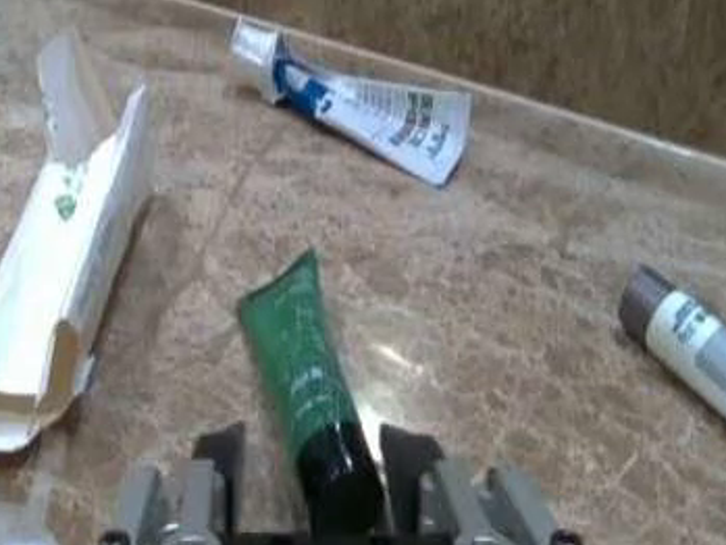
the green tube @ <296, 360> camera depth - 232 mm.
the spot at pixel <256, 84> camera depth - 407 mm.
the spot at pixel <71, 313> camera depth - 212 mm.
the spot at pixel <352, 67> camera depth - 454 mm.
the spot at pixel <19, 338> camera depth - 229 mm.
the spot at pixel <356, 288> camera depth - 296 mm.
est. distance the spot at pixel <356, 288> to the green tube @ <296, 360> - 69 mm.
